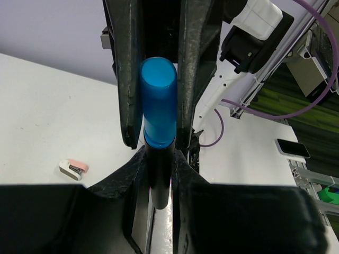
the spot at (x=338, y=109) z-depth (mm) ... 3251
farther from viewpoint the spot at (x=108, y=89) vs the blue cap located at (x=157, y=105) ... spot at (x=108, y=89)
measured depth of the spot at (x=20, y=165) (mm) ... 517
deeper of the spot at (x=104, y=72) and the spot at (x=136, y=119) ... spot at (x=104, y=72)
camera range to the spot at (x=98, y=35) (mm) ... 711
